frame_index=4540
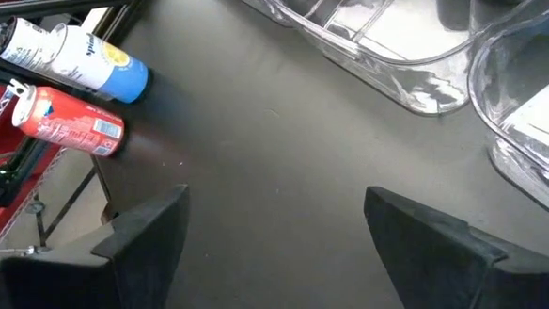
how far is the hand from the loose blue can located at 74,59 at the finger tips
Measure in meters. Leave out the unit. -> 0.362
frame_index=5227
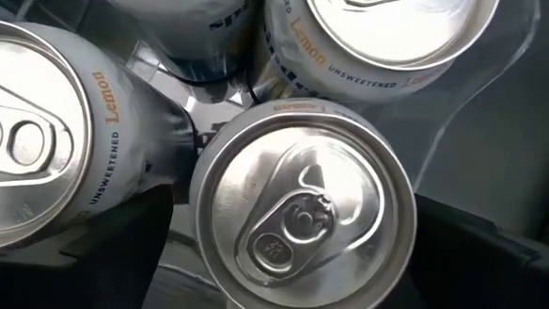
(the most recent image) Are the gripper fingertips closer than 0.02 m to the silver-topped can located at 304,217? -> Nope.
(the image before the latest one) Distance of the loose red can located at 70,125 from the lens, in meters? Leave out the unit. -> 0.383
